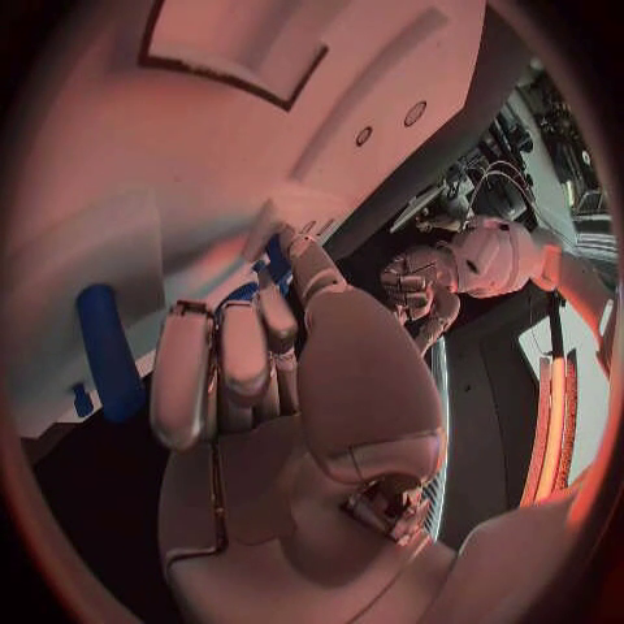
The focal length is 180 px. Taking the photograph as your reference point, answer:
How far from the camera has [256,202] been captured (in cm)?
9.1

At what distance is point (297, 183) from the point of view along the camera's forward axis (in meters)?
0.099

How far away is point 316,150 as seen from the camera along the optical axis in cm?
7.9

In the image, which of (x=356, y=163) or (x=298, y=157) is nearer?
(x=298, y=157)

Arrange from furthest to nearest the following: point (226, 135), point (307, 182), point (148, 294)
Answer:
point (307, 182), point (148, 294), point (226, 135)

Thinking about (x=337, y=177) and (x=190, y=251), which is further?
(x=337, y=177)

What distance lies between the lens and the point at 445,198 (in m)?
1.069

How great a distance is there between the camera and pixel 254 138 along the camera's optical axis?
5.5 cm

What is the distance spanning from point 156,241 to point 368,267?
1754mm

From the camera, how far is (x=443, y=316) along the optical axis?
0.196 metres

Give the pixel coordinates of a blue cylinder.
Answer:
[107, 352]

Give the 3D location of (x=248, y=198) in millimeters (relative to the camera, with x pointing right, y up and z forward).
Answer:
(-31, 49, 84)

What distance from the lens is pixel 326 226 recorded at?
7.36 inches

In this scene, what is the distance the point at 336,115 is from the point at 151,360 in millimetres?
239

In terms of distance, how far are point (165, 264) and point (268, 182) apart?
0.066 m

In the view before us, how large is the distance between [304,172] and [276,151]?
25 mm

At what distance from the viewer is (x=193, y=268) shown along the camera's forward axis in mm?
97

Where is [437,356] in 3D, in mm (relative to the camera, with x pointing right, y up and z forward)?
(1899, -533, 2107)
